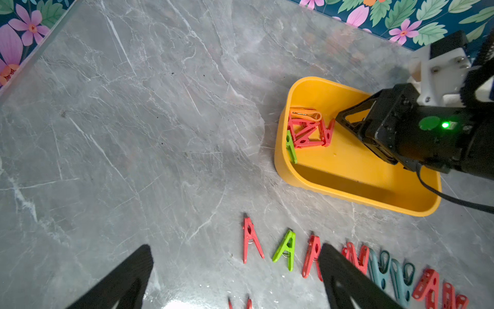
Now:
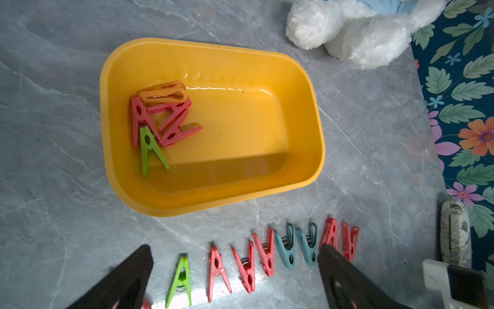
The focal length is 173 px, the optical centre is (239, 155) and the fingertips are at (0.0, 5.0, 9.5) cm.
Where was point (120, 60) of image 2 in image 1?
[296, 85]
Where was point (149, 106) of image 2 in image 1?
[292, 118]
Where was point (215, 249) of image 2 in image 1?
[317, 237]
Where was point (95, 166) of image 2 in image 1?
[251, 144]
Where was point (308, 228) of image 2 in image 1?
[402, 267]
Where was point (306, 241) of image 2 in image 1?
[402, 277]
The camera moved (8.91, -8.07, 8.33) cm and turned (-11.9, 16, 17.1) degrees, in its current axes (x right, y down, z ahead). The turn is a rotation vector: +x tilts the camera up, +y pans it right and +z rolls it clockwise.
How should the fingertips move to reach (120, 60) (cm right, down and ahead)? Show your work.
Same point in image 1: (296, 85)
Lens distortion: small
With the camera's turn undone = (296, 85) rotated by (11.9, -16, -17.1) degrees = (220, 34)
Parallax in x = 220 - 120 = 100 px
Pixels from centre = 220 - 239 = -19 px
Depth = (focal length × move right - pixels from centre × move ahead) / parallax = (173 × 8.91 - (-19) × 8.33) / 100 = (1541.43 - (-158.27)) / 100 = 1699.7 / 100 = 17.0 cm
Right of the camera ≈ -11.6 cm
Down from the camera ≈ -8.7 cm
Offset = (right, down, depth) - fingertips = (-11.6, -8.7, 17.0) - (0.0, 5.0, 9.5) = (-11.6, -13.7, 7.5) cm
Would closing now pinch that exact spot? no
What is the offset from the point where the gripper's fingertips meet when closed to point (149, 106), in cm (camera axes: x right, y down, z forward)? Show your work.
Same point in image 1: (292, 118)
Lens distortion: small
With the camera's turn undone = (292, 118) rotated by (11.9, -16, -17.1) degrees = (226, 73)
Parallax in x = 226 - 149 = 77 px
Pixels from centre = 226 - 239 = -13 px
Depth = (focal length × move right - pixels from centre × move ahead) / parallax = (173 × 8.91 - (-13) × 8.33) / 77 = (1541.43 - (-108.29)) / 77 = 1649.72 / 77 = 21.4 cm
Right of the camera ≈ -11.1 cm
Down from the camera ≈ -5.6 cm
Offset = (right, down, depth) - fingertips = (-11.1, -5.6, 21.4) - (0.0, 5.0, 9.5) = (-11.1, -10.6, 11.9) cm
Would closing now pinch that exact spot? no
